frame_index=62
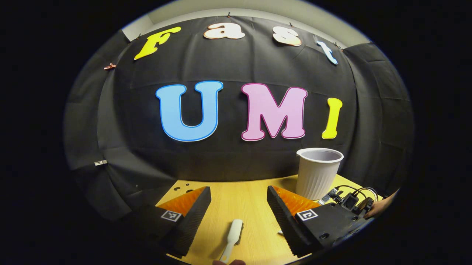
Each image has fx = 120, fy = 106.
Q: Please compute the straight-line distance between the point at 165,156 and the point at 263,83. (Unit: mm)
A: Roughly 467 millimetres.
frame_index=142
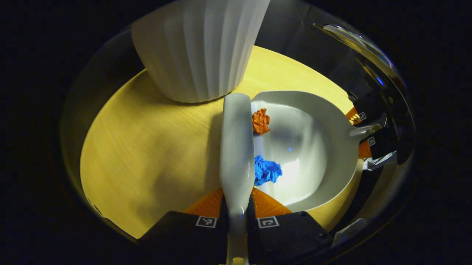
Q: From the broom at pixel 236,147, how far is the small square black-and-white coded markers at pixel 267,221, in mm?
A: Roughly 77 millimetres.
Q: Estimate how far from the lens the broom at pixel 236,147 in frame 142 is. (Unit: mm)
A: Roughly 105 millimetres.
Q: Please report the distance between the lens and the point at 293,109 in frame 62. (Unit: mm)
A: Roughly 363 millimetres.
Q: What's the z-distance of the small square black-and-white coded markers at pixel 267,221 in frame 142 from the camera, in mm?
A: Roughly 60 millimetres.
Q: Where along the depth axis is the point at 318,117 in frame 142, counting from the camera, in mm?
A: Roughly 156 millimetres.
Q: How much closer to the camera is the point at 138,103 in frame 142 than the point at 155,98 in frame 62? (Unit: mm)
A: 186 millimetres.
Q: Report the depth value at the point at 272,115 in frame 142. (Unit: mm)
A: Roughly 159 millimetres.
